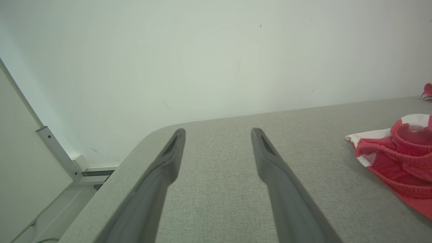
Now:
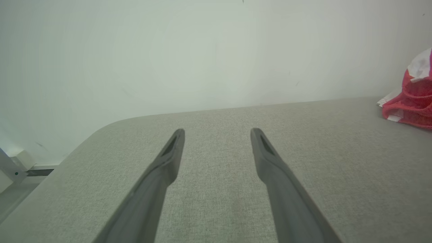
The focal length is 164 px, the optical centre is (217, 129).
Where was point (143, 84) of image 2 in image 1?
[180, 97]
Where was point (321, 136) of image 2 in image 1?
[328, 132]
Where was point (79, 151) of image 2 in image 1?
[138, 150]
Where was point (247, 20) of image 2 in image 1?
[265, 40]
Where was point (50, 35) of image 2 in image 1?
[109, 63]
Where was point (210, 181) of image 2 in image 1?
[241, 164]
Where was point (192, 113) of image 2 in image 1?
[222, 119]
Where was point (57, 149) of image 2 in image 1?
[108, 153]
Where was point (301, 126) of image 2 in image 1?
[313, 125]
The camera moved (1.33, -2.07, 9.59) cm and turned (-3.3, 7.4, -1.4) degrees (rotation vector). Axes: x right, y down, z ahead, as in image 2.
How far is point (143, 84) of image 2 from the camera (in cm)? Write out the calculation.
Match in image 1: (180, 97)
Lens distortion: small
With the camera's turn undone = (180, 97) rotated by (3.3, -7.4, 1.4) degrees = (157, 84)
Parallax in x = 157 - 143 = 14 px
Pixels from centre = 157 - 217 = -60 px
Depth = (focal length * move right - pixels from centre * move ahead) / parallax = (164 * 1.33 - (-60) * 9.59) / 14 = (218.12 - (-575.4)) / 14 = 793.52 / 14 = 56.7 cm
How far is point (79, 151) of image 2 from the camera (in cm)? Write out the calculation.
Match in image 1: (138, 150)
Lens distortion: too large to triangulate
Depth by eye ≈ 34.7 cm
